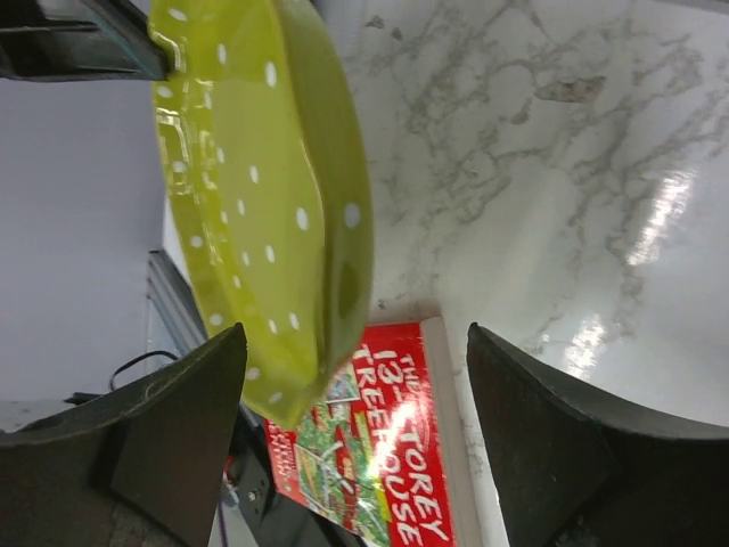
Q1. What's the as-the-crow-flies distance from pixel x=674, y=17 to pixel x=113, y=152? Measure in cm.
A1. Roughly 59.5 centimetres in a straight line.

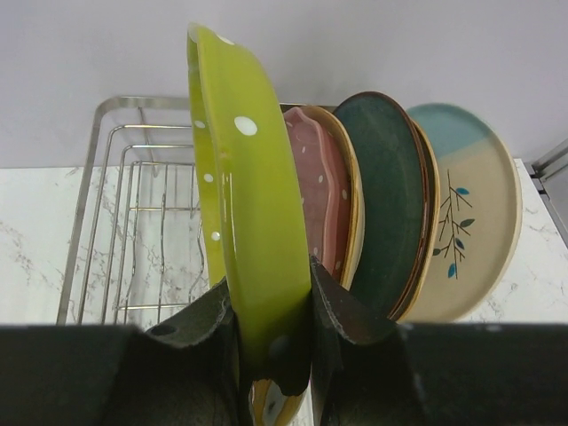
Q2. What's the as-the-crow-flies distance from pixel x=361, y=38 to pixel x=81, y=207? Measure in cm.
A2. Roughly 29.3 centimetres in a straight line.

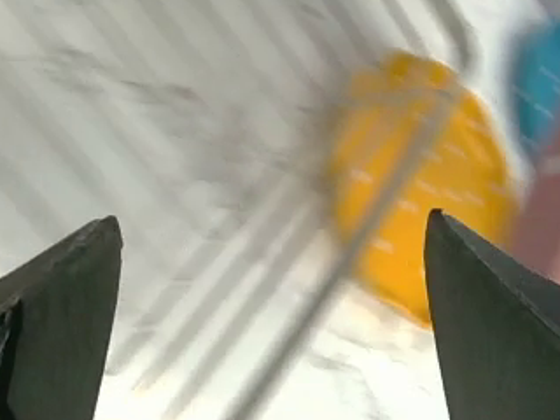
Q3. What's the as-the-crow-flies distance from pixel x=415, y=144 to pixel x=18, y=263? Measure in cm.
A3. Roughly 28.2 centimetres in a straight line.

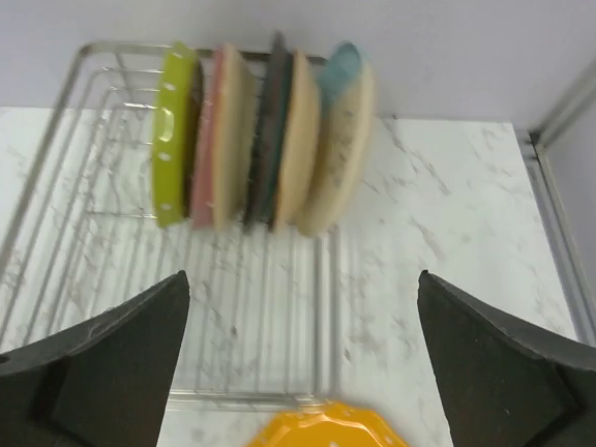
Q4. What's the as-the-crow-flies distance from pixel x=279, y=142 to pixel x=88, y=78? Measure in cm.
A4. Roughly 35.3 centimetres in a straight line.

